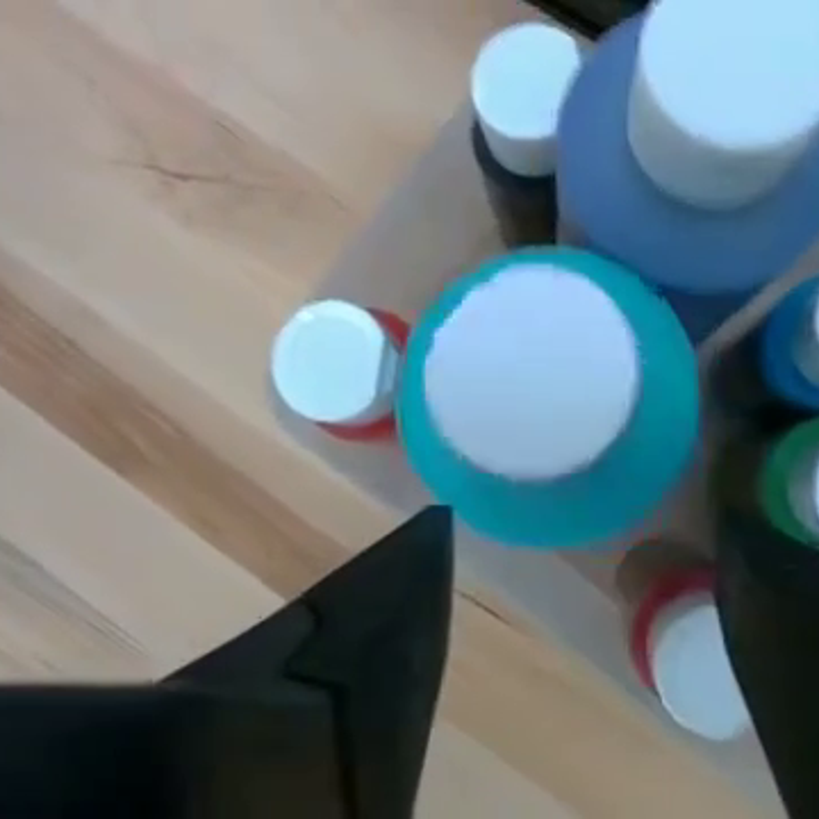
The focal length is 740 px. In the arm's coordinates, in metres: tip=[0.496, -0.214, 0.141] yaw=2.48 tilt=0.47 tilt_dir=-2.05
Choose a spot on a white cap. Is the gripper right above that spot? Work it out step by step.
White cap: pixel (740, 76)
Spot straight below the gripper: (588, 512)
Error right in the picture ≈ 0.020 m
Error up in the picture ≈ 0.059 m
Picture right, in the arm's axes = (cos(yaw), sin(yaw)) = (cos(2.48), sin(2.48)) = (-0.789, 0.614)
Picture up, in the arm's axes = (-sin(yaw), cos(yaw)) = (-0.614, -0.789)
Move = error right × picture right + error up × picture up = 0.020 × (-0.789, 0.614) + 0.059 × (-0.614, -0.789) = (-0.052, -0.034) m
Goal = tip + move = (0.496, -0.214) + (-0.052, -0.034) = (0.444, -0.248) m
Distance to move = √((-0.052)² + (-0.034)²) = 0.062 m
Lined up (within 0.02 m)? 0.062 ≥ 0.02, so no
